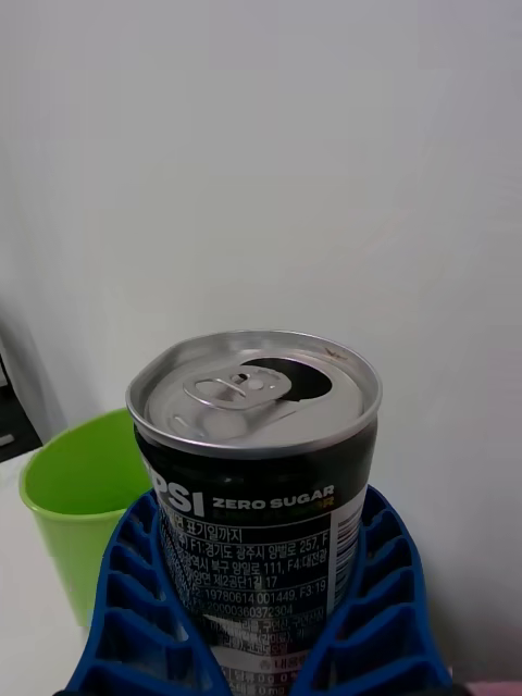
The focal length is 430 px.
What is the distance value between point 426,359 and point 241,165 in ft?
0.56

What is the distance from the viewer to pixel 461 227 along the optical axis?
0.581ft

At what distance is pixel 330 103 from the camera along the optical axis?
0.21 m

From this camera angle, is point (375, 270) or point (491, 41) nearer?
point (491, 41)

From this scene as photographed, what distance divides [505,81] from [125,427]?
39.8 centimetres

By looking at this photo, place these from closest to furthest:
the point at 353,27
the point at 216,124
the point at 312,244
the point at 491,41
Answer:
the point at 491,41 → the point at 353,27 → the point at 312,244 → the point at 216,124

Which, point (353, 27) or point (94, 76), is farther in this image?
point (94, 76)

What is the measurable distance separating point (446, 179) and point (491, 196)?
20 millimetres

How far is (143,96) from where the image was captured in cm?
35.2

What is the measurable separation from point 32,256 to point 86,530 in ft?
2.80

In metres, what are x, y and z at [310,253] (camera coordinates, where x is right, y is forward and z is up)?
(0.032, 0.252, 0.057)

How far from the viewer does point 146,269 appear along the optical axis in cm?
45.3

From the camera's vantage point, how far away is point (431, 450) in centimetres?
22.4

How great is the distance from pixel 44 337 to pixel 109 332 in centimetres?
67.7

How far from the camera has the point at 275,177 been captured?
256 mm

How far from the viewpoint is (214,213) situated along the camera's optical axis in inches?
12.53

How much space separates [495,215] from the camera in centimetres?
16.5

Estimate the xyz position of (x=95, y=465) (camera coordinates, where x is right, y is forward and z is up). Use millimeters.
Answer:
(-159, 420, -113)

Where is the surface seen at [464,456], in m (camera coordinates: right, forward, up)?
(0.102, 0.208, -0.052)

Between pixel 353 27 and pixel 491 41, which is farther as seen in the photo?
pixel 353 27

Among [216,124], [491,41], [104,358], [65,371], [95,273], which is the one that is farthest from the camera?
[65,371]

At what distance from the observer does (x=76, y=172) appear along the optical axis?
0.54 meters

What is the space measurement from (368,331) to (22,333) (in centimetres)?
161.9
